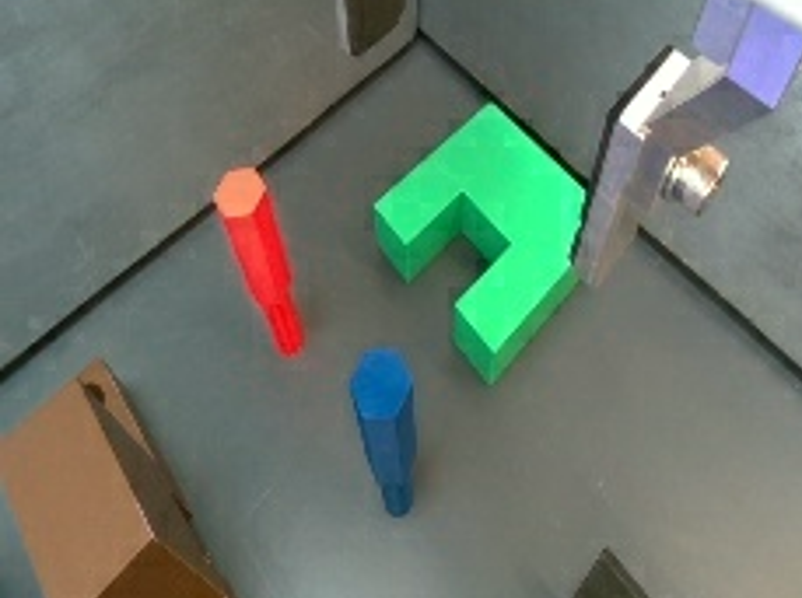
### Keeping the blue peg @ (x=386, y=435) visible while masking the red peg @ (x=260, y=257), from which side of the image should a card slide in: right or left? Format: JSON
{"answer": "left"}

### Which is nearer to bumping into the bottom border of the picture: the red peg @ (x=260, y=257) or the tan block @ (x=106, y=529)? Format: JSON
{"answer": "the tan block"}

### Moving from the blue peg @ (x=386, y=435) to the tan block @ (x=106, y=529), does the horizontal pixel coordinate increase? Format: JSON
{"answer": "no"}

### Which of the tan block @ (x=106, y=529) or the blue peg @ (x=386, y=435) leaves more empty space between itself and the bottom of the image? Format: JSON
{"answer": "the blue peg"}

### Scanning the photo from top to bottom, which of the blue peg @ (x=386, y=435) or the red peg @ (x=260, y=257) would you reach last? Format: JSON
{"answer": "the blue peg"}

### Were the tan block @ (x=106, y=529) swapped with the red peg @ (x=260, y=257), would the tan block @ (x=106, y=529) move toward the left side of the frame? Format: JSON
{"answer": "no"}

